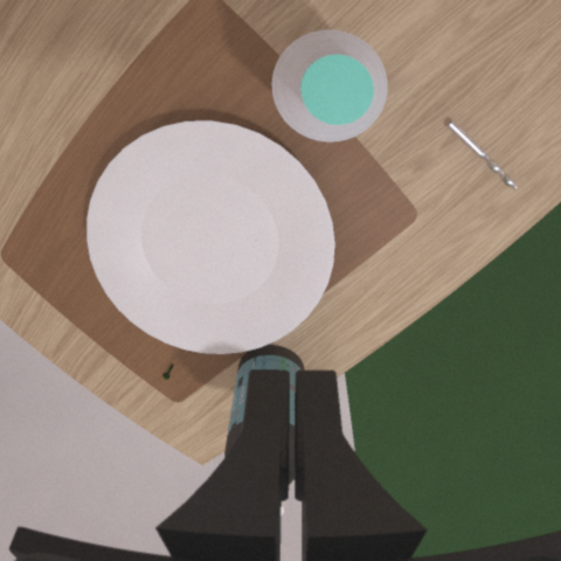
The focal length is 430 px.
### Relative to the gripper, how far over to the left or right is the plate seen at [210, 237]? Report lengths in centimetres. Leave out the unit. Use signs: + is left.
+6.3

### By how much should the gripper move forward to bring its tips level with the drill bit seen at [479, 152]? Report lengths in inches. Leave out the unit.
8.6

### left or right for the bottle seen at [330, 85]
right

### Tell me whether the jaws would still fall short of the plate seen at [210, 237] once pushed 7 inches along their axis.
Yes.

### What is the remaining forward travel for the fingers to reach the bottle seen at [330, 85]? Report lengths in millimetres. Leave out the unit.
102

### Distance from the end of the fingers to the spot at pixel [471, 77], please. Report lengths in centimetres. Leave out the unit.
27.0

